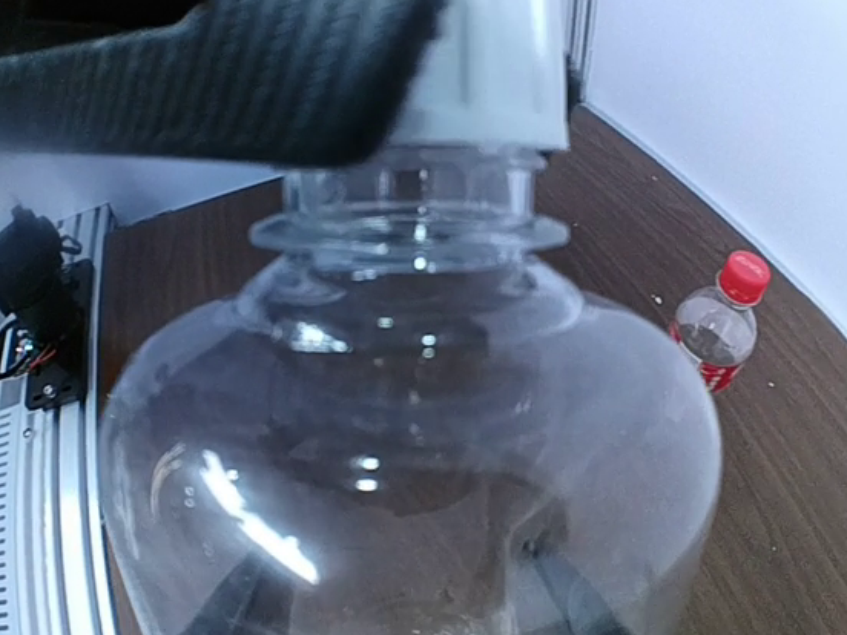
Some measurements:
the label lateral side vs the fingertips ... Right.
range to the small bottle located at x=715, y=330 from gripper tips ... 28 cm.
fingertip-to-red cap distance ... 27 cm.
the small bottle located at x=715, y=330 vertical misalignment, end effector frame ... Down: 6 cm.
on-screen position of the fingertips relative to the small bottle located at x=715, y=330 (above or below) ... Below.
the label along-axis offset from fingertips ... 19 cm.
